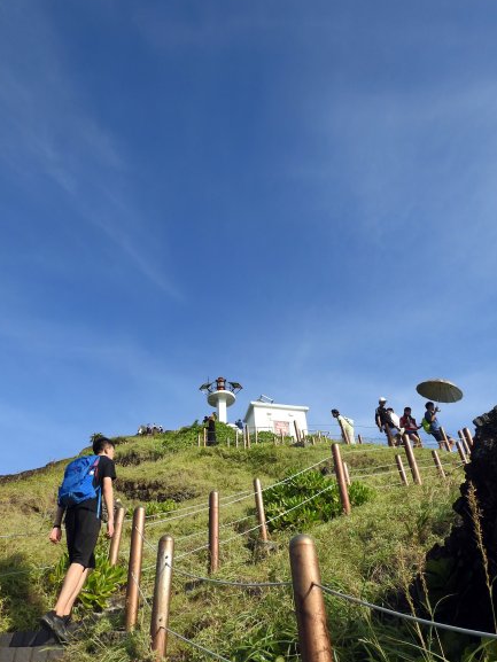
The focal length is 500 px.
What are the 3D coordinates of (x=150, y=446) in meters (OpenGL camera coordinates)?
(-4.90, -5.89, -24.97)

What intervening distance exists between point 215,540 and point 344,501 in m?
2.57

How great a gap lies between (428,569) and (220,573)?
11.8ft

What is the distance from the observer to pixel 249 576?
583cm

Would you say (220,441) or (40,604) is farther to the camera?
(220,441)

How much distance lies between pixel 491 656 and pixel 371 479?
10.6 meters

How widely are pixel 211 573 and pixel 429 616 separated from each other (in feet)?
12.5

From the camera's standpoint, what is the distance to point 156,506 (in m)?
13.3

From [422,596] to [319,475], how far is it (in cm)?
723

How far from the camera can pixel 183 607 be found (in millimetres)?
4893

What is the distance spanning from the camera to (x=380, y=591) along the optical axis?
381 cm

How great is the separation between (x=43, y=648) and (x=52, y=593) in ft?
6.62

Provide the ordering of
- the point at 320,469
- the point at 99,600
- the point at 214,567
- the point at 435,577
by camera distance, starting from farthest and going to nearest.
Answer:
1. the point at 320,469
2. the point at 214,567
3. the point at 99,600
4. the point at 435,577

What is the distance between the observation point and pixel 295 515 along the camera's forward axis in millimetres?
8520

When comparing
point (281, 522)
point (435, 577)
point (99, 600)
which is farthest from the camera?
point (281, 522)

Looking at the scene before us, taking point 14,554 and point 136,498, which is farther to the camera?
point 136,498

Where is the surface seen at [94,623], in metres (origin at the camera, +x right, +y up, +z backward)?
(-1.48, -2.83, -4.77)

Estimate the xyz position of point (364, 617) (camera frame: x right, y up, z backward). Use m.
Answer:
(0.76, -1.88, -3.23)

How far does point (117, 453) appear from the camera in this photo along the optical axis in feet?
79.4

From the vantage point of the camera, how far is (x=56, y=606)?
441 centimetres

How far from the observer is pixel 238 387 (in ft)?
133

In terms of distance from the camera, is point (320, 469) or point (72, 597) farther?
point (320, 469)

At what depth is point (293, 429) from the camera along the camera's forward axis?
3410 centimetres
